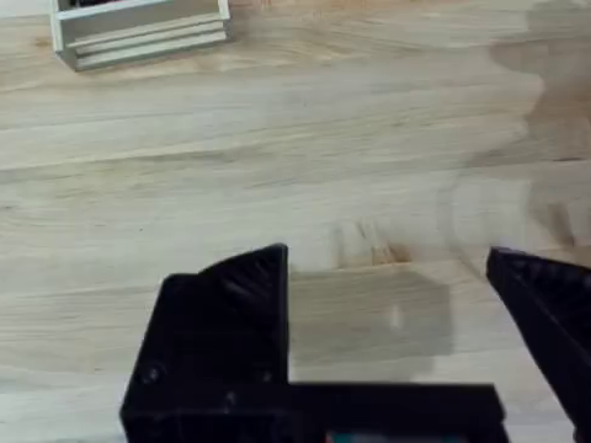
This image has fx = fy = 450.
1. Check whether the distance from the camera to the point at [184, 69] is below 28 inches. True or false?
True
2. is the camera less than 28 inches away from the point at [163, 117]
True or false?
True
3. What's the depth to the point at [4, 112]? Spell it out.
Twenty inches
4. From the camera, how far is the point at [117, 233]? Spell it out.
Eighteen inches
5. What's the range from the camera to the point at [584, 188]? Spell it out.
Eighteen inches
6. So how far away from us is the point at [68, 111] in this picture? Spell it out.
Twenty inches
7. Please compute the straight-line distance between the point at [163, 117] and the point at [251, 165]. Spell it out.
Five inches
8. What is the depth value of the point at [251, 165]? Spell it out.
Nineteen inches
